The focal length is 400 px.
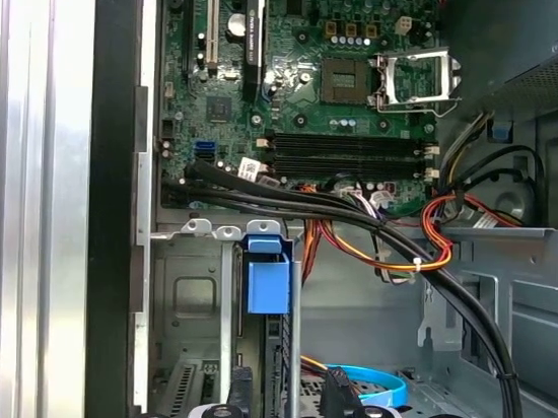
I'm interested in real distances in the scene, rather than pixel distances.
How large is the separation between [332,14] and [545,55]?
0.18m

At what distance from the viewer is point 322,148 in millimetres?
351

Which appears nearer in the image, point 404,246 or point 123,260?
point 123,260

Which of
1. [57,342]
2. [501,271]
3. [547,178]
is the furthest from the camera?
[547,178]

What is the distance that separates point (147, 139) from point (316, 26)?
0.23 metres

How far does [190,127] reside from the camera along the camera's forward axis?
34.0cm

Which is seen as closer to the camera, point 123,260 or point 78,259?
point 123,260

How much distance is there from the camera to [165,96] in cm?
33.9

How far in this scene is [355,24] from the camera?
36.2 centimetres

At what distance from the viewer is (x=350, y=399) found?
0.12m

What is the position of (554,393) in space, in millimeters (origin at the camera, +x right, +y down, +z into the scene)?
(157, 105, 227)

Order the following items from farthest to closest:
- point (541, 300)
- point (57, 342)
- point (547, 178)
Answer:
point (547, 178) > point (57, 342) > point (541, 300)

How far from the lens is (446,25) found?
36.9cm

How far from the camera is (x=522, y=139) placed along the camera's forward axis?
39.0 cm

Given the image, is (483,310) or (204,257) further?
(204,257)

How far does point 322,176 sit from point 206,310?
15.5 cm

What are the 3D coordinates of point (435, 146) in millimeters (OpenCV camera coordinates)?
(136, -54, 353)

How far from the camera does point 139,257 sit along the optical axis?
18.7 cm

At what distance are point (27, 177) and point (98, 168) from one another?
0.21 m

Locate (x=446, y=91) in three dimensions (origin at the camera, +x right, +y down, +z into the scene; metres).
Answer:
(0.143, -0.100, 0.347)

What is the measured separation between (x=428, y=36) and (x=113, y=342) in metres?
0.35

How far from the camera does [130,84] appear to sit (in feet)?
0.61

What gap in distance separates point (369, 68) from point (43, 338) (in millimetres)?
371
